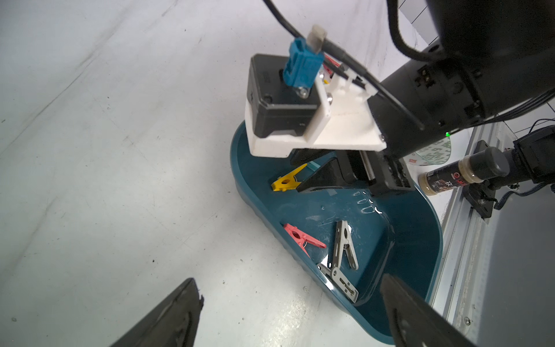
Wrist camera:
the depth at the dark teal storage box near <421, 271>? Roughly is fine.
8 inches.
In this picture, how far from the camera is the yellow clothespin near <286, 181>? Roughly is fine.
9 inches.
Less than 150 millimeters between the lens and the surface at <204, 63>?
Nope.
